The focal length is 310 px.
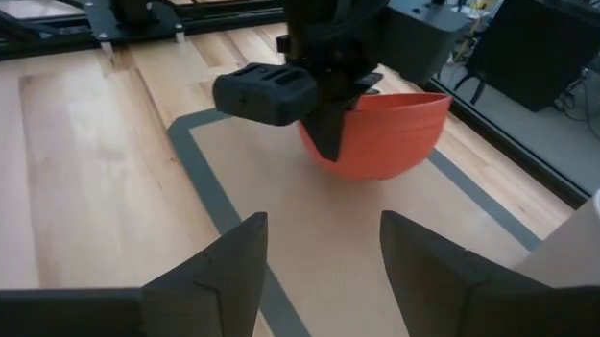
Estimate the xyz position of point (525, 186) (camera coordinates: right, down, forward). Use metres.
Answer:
(0.286, 0.023, 0.392)

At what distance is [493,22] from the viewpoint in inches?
86.55

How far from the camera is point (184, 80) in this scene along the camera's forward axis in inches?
17.24

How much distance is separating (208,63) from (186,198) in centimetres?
24.9

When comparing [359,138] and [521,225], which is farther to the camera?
[521,225]

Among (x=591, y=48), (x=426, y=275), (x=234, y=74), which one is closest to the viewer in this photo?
(x=426, y=275)

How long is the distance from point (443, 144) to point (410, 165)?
175 mm

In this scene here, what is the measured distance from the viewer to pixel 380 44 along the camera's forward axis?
0.657 ft

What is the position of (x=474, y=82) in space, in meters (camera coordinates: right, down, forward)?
(1.204, -0.595, 2.145)

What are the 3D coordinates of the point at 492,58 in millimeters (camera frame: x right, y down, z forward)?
(1420, -812, 2289)

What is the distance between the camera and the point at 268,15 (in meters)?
0.579

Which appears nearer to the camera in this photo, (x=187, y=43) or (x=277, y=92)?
(x=277, y=92)

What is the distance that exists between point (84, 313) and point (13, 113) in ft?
1.468

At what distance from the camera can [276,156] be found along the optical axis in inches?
14.39

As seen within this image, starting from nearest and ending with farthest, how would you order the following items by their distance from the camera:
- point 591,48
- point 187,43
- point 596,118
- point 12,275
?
1. point 12,275
2. point 187,43
3. point 591,48
4. point 596,118

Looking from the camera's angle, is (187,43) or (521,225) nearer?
(521,225)

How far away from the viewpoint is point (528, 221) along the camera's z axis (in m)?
0.354

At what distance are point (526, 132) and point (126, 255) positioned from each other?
8.046 feet

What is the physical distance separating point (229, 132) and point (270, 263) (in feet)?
0.577

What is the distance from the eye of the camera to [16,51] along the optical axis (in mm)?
416

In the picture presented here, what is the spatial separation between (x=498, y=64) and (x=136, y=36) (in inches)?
100.69

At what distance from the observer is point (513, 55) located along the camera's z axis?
2.200 meters

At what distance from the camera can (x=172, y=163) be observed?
0.338 m
